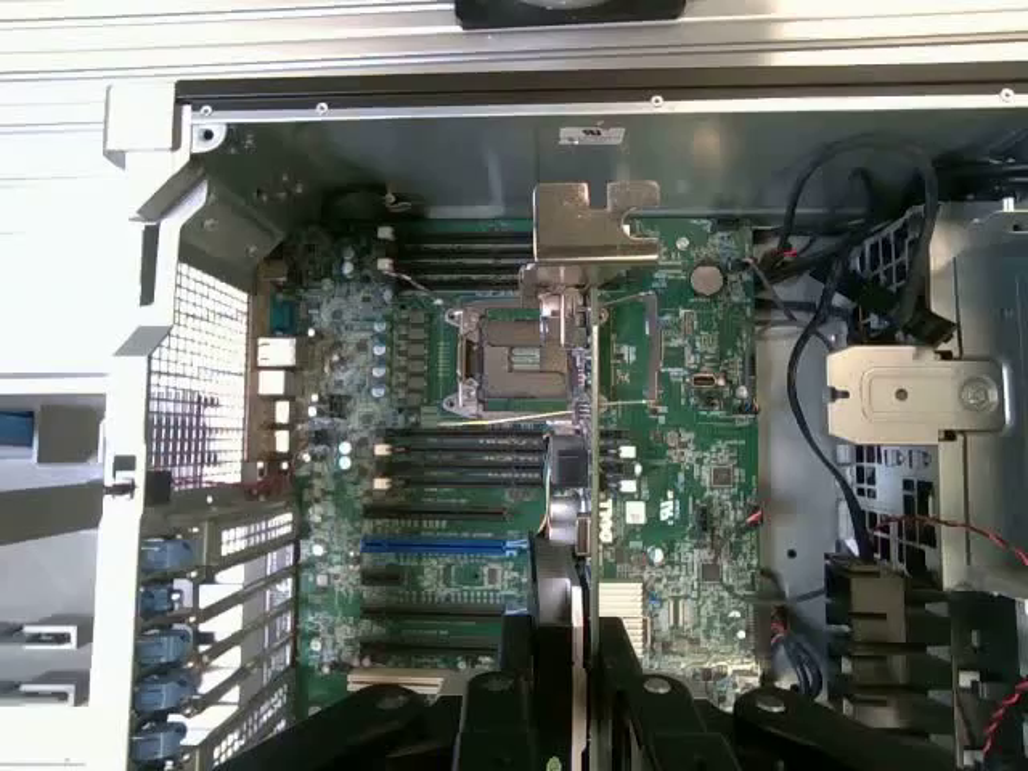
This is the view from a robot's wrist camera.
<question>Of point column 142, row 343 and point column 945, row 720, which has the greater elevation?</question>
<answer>Point column 142, row 343</answer>
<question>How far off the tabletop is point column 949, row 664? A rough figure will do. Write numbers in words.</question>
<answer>Three inches</answer>
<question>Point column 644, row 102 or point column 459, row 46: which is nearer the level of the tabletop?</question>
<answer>Point column 459, row 46</answer>
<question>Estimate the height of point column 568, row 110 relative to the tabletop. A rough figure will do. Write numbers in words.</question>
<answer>Six inches</answer>
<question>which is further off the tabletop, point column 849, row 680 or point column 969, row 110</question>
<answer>Point column 969, row 110</answer>
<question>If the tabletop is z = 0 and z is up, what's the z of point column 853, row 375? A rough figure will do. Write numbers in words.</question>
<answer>Four inches</answer>
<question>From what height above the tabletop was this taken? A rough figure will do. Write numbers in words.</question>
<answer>Sixteen inches</answer>
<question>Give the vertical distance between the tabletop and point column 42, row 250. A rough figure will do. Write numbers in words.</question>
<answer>Zero inches</answer>
